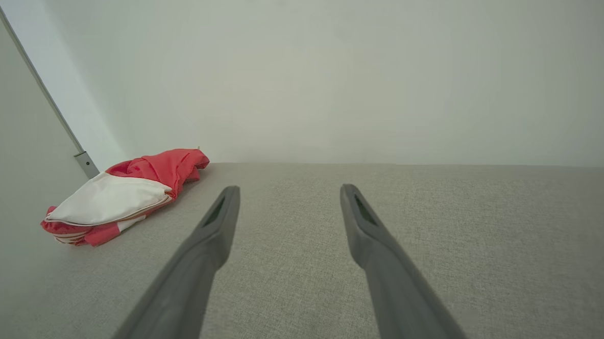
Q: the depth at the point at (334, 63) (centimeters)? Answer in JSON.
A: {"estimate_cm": 53}
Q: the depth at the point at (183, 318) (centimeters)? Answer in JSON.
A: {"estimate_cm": 6}
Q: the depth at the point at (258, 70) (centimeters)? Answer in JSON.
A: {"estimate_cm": 61}
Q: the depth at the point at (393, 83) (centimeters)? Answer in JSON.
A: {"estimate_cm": 50}
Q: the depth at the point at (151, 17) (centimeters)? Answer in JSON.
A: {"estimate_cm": 66}
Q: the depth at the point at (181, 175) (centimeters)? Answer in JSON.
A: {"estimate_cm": 43}
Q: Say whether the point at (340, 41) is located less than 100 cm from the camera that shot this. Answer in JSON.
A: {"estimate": true}
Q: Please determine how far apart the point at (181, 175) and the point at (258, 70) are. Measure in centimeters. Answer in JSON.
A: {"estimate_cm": 32}
